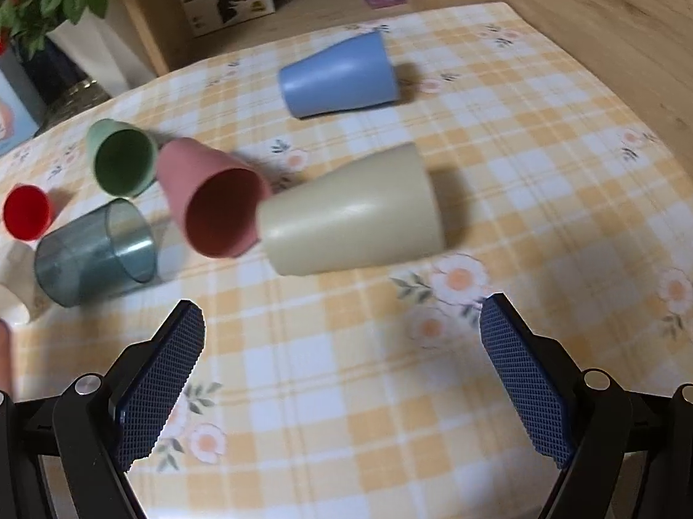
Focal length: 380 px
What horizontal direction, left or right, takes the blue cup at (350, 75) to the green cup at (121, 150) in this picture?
Left.

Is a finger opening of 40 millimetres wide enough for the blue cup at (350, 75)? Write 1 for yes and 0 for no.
0

